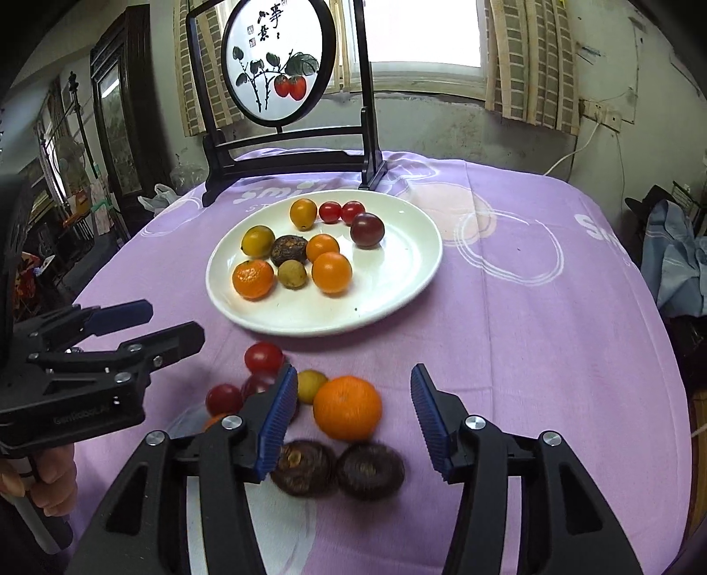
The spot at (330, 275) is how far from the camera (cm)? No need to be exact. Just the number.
24
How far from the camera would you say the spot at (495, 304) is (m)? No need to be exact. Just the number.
0.24
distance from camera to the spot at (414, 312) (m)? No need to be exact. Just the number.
0.25
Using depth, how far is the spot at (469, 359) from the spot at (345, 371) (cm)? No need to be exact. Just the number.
10
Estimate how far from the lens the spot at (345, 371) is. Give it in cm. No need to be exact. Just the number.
21
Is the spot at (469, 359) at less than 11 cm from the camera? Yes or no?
No.
